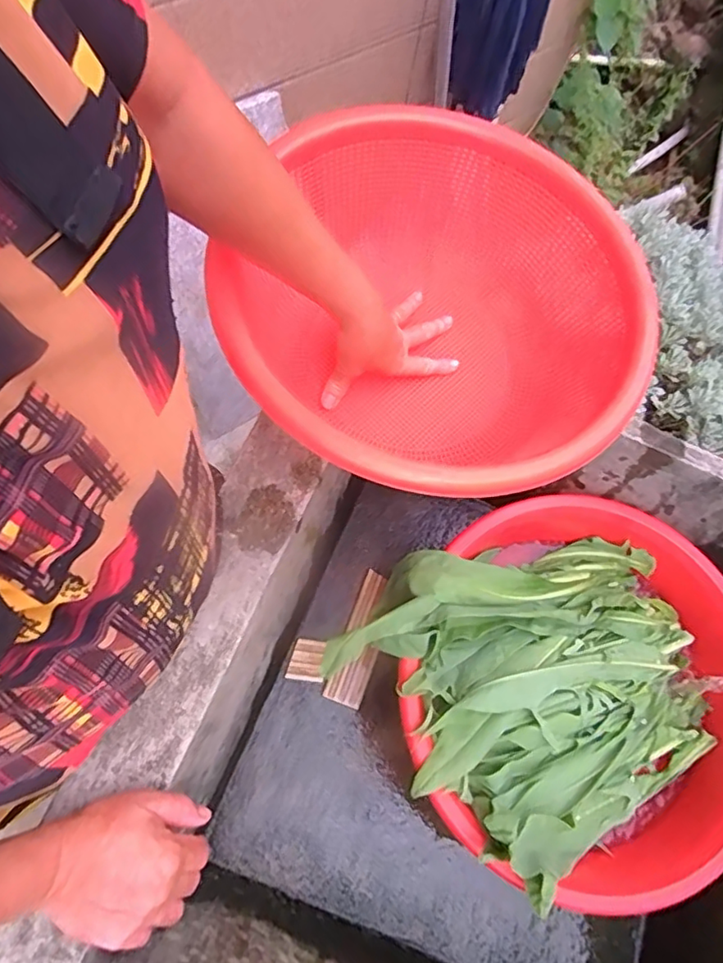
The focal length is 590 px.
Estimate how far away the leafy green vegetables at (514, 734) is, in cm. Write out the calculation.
Edge pixels: (404, 558), (651, 802)
Real size ≈ 37.7 cm
Size in pixels = √((651 - 404)² + (802 - 558)²) = 347 px
Distance = focal length · real size / size in pixels = 590 · 37.7 / 347 = 64.1 cm
